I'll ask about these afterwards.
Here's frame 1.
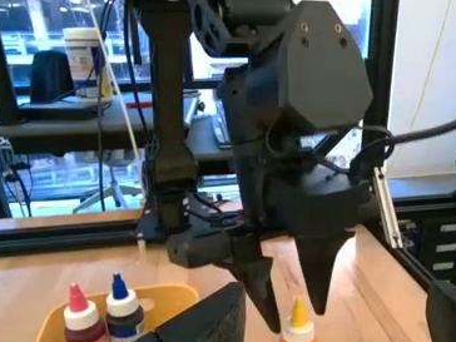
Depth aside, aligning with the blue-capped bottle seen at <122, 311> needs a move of 0.166 meters to the left and 0.146 meters down.
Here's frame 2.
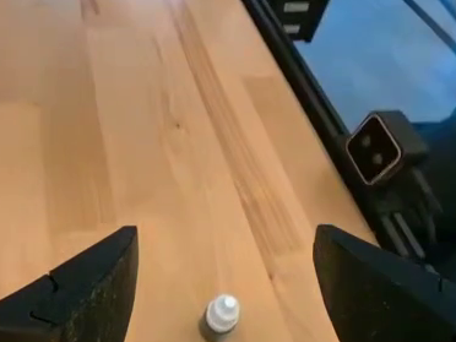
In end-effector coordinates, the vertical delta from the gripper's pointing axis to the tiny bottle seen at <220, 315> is 0.099 meters down.
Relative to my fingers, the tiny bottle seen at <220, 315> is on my right.
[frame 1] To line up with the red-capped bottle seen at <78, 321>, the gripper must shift left.
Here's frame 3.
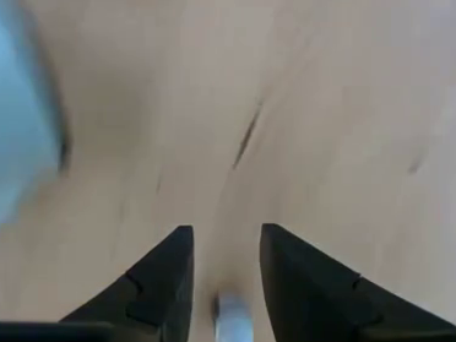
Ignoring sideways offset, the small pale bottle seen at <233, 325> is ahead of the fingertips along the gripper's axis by 0.080 meters.
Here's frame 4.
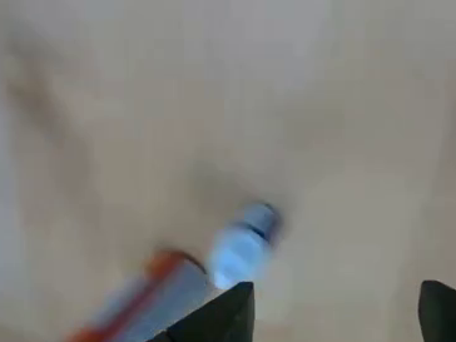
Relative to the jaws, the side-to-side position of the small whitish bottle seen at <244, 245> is 0.026 meters to the left.
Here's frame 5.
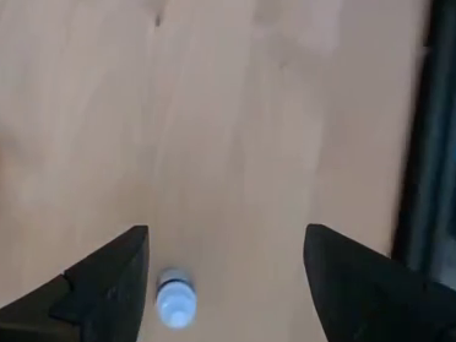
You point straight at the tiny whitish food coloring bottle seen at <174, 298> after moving 0.012 meters to the left and 0.063 meters down.
